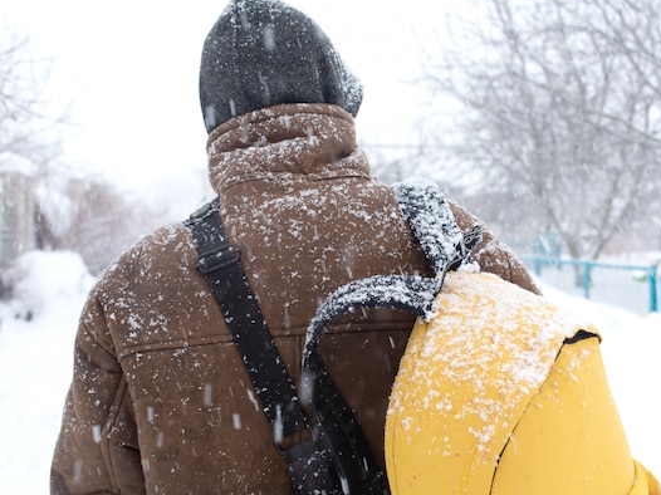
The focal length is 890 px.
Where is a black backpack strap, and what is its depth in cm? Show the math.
Location: (245, 319)
Opposite edges: (197, 211), (293, 432)
Span in the image = √((293 − 197)² + (432 − 211)²) = 241 px
Physical span ≈ 29.2 cm
Depth = focal length × physical span / span in the image = 890 × 29.2 / 241 = 107.8 cm
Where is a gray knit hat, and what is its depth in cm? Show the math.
Location: (269, 62)
Opposite edges: (202, 55), (360, 82)
Span in the image = √((360 − 202)² + (82 − 55)²) = 160 px
Physical span ≈ 21.7 cm
Depth = focal length × physical span / span in the image = 890 × 21.7 / 160 = 120.7 cm
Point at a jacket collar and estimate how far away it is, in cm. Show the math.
Location: (284, 146)
Opposite edges: (207, 153), (355, 138)
Span in the image = √((355 − 207)² + (153 − 138)²) = 149 px
Physical span ≈ 19.3 cm
Depth = focal length × physical span / span in the image = 890 × 19.3 / 149 = 115.3 cm
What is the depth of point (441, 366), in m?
0.930
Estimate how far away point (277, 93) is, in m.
1.202
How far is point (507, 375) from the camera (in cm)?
91.4
